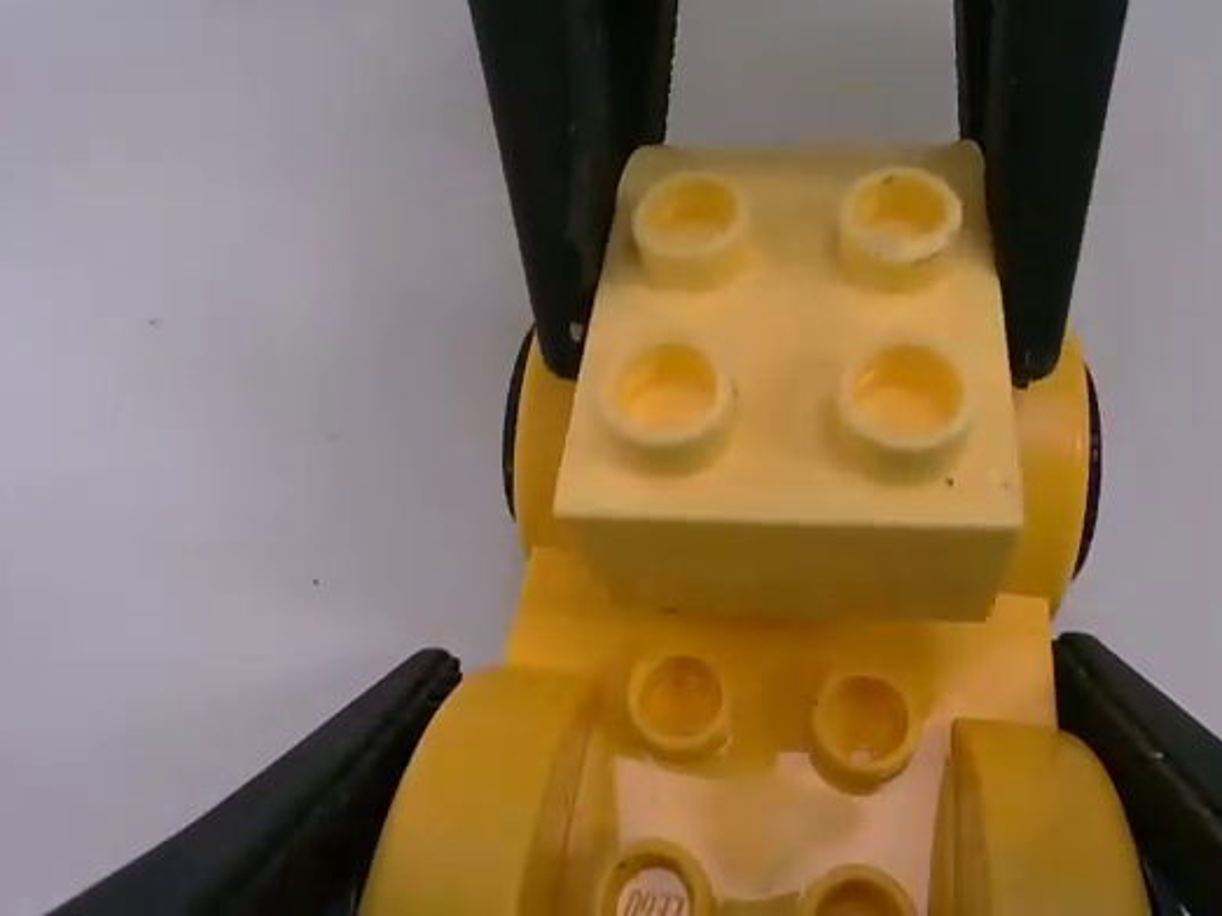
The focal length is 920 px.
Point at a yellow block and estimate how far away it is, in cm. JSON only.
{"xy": [788, 449], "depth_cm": 7.0}
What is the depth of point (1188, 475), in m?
0.118
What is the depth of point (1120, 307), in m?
0.133
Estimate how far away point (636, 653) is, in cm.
8.3
